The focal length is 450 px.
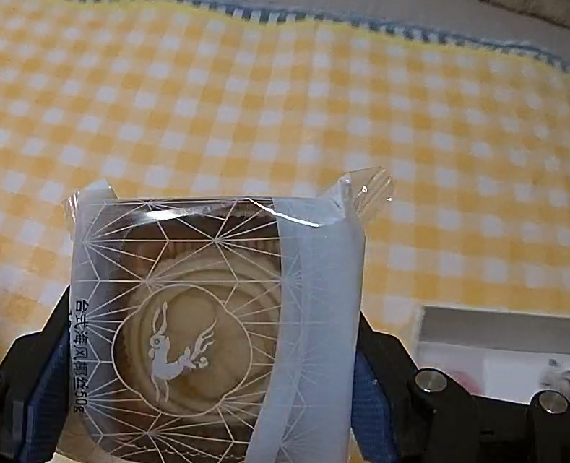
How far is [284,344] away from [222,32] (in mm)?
397

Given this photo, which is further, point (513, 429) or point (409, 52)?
point (409, 52)

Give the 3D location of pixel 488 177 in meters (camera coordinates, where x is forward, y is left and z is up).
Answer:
(0.348, -0.173, 0.040)

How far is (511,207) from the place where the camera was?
1.098ft

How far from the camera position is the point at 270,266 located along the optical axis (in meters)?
0.102

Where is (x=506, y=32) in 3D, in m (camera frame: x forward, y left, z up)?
(0.509, -0.314, 0.253)

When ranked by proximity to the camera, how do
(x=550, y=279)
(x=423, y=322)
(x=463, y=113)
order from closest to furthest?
(x=423, y=322) < (x=550, y=279) < (x=463, y=113)

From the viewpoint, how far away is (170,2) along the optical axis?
434 mm

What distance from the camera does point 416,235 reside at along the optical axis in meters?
0.317

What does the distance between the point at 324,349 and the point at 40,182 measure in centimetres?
29.4

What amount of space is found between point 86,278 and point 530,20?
0.685 meters

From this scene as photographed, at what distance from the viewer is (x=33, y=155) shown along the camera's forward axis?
31.9cm

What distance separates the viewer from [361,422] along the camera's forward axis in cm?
9.3

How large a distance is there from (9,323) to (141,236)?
0.717ft

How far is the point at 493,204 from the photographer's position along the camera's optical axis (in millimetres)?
336

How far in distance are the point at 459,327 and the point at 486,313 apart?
0.064ft

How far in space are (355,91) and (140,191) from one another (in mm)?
208

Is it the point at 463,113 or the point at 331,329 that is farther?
the point at 463,113

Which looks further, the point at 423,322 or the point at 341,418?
the point at 423,322

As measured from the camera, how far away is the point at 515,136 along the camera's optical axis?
0.374m

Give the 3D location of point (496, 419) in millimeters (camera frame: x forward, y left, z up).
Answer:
(79, -45, -39)

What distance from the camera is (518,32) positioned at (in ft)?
1.688

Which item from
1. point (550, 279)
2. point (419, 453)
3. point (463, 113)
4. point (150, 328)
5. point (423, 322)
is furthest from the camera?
point (463, 113)
